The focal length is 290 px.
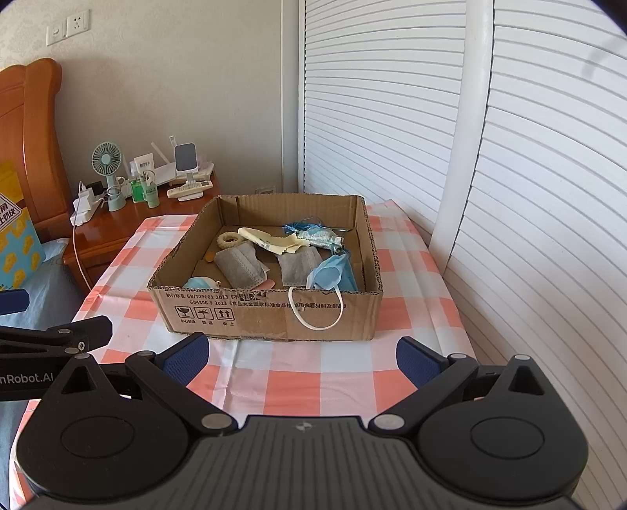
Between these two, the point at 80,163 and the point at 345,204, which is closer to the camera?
the point at 345,204

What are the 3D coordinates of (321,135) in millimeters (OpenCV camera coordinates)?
(59, -436, 882)

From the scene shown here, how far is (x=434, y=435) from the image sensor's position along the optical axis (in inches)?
1.82

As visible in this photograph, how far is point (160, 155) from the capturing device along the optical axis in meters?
0.90

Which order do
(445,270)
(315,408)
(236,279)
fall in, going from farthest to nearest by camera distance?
(445,270), (236,279), (315,408)

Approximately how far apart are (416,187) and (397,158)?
0.278ft

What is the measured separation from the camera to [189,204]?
753 millimetres

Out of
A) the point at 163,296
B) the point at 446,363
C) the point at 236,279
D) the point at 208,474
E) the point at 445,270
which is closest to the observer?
the point at 208,474

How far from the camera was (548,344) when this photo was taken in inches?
11.04

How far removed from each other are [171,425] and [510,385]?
86mm

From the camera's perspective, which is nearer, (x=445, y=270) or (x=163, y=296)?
(x=163, y=296)

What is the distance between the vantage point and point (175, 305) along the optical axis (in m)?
0.30

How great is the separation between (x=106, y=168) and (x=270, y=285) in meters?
0.71

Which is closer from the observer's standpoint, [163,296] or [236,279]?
[163,296]

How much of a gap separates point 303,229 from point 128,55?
2.909 feet

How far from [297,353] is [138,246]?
37.6cm

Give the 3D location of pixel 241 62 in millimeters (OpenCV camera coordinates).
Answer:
(-214, -724, 823)

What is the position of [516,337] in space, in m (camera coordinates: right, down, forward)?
(0.313, 0.100, 0.336)

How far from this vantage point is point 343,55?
0.62m

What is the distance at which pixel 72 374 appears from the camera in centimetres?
6.1

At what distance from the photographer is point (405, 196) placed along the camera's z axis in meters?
0.58

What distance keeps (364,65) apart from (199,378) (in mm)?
712

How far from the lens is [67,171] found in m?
0.77
